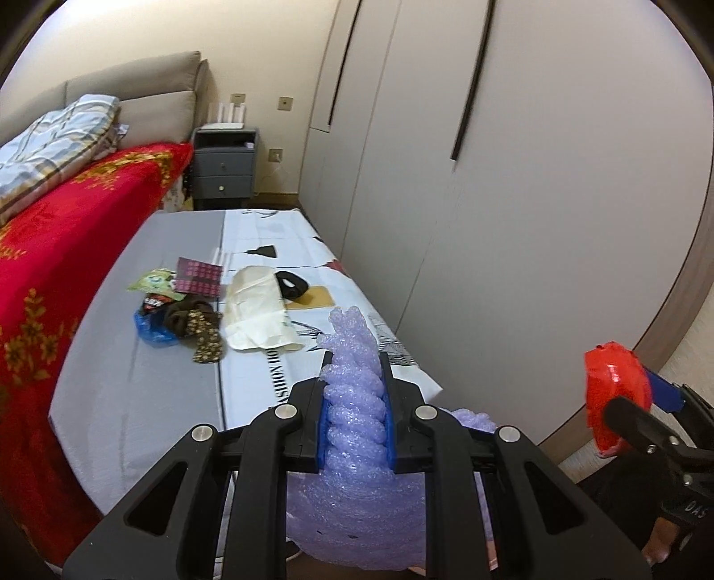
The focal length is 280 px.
Q1. how much further back is the point at 266,234 compared to the point at 457,234
No need to be exact. Spell it out.
A1. twelve centimetres

Q2. From this vantage point, how far off is the point at 139,420? No need to be exact. Spell it out.
A2. twenty centimetres

Q3. Work out how far the point at 266,234 is from the point at 139,420. No need to be exact. Spell it out.
A3. forty-nine centimetres

Q4. What is the direct line distance between the point at 548,236 and the point at 311,236? No need to be exact. Spell it out.
A4. fifty-one centimetres

Q5. Depth of the point at 452,192 from the viewer? No need to be exact. Spell it out.
A5. fifty centimetres

Q6. Which one is deeper in the image, the point at 548,236 or the point at 311,236?
A6. the point at 311,236

Q7. The point at 578,419 — depth? No need to be exact. Spell it out.
A7. twenty-six centimetres

